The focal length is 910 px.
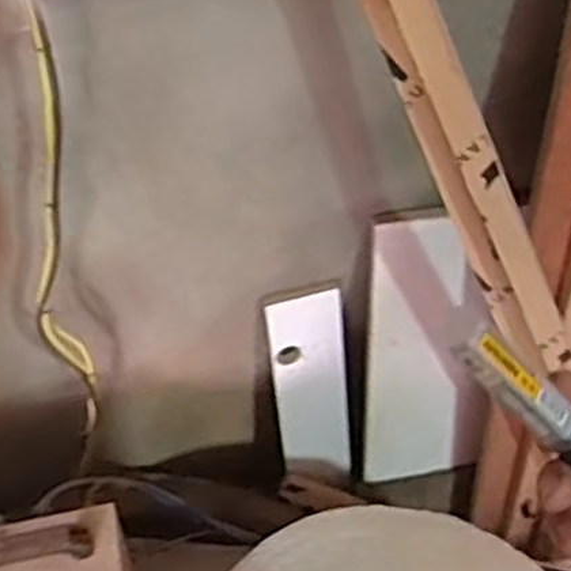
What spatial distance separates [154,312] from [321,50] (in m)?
0.462

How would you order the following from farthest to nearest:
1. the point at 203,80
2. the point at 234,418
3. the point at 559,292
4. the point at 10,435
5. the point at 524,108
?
the point at 234,418, the point at 10,435, the point at 559,292, the point at 524,108, the point at 203,80

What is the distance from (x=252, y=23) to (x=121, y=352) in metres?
0.576

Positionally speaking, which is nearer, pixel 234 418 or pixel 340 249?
pixel 340 249

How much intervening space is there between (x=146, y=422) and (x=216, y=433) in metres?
0.119

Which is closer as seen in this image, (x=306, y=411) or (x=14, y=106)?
(x=14, y=106)

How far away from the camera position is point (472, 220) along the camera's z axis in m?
0.905

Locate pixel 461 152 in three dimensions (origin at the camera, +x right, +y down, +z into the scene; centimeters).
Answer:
(16.2, -12.2, 82.5)

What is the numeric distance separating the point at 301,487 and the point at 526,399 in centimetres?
105.7

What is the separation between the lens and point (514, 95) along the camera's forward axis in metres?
0.984

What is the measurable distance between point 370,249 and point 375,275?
46 mm

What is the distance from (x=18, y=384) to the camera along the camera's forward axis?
3.961 feet

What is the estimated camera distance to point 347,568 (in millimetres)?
1062

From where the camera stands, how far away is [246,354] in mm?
1343

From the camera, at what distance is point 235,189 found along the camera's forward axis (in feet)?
3.287

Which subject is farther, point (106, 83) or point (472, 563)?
point (472, 563)

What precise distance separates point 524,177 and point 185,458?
2.441 ft

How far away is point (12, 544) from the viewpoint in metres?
1.084

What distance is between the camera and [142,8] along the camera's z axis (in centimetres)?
79.9

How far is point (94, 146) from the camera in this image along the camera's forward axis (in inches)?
36.65

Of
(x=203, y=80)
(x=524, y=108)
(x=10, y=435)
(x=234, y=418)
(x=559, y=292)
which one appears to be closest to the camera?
(x=203, y=80)

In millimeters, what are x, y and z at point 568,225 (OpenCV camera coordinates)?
(325, -69, 1026)

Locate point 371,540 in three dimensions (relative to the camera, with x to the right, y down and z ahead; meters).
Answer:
(0.101, 0.297, 1.083)
